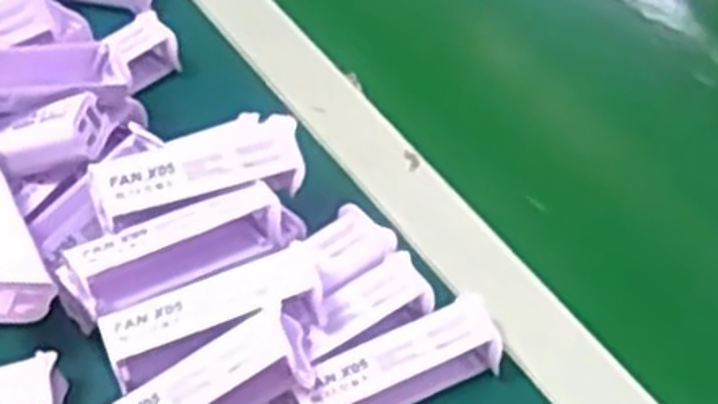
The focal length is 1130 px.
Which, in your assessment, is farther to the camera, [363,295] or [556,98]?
[556,98]

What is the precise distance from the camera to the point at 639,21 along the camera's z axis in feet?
8.058

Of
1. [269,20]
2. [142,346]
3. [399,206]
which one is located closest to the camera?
[142,346]

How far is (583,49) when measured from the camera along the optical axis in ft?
8.056

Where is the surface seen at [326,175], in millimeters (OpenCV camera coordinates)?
(-18, -15, 622)

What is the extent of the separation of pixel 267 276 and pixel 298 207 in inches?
2.53

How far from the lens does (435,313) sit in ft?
1.747

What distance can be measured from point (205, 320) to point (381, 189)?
16.3 centimetres

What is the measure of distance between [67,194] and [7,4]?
0.111 m

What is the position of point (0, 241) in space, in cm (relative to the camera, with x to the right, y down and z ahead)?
(-16.8, 1.9, 53.5)

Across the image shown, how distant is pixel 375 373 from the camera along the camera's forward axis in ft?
1.672

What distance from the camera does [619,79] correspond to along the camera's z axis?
2343 millimetres

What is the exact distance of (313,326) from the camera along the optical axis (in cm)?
52.3

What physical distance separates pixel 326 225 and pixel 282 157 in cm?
4.1

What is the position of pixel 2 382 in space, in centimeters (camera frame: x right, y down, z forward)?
(-15.9, 8.0, 50.5)

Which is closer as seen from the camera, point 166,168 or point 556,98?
point 166,168

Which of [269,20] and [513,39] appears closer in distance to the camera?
[269,20]

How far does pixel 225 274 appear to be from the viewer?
51.7 centimetres

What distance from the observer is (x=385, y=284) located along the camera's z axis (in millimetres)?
541

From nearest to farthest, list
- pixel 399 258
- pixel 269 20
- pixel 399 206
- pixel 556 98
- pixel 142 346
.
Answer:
pixel 142 346, pixel 399 258, pixel 399 206, pixel 269 20, pixel 556 98

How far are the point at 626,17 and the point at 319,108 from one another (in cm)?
196.7

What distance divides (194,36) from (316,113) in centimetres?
10.2

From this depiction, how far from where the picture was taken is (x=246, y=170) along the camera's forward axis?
547 mm
